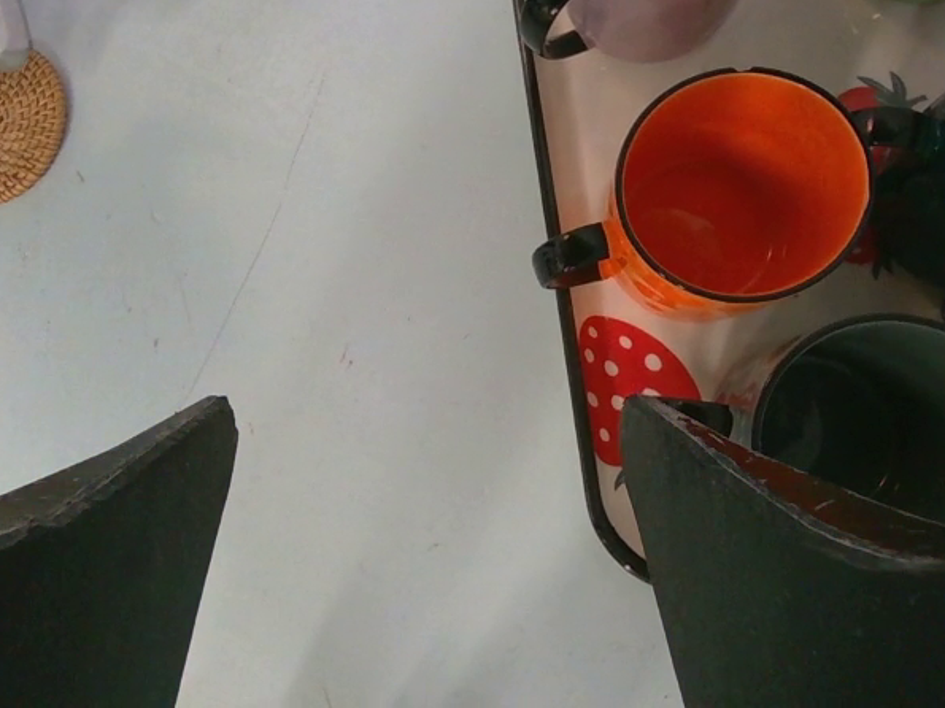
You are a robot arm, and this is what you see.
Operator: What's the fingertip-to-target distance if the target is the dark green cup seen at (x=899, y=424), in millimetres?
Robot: 249 millimetres
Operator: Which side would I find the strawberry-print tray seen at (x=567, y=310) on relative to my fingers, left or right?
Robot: Right
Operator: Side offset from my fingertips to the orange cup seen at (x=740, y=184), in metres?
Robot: Right: 0.146 metres
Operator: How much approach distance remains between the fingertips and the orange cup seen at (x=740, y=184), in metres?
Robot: 0.172 metres
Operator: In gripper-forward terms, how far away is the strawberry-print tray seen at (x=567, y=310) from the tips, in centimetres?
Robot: 13.0 centimetres
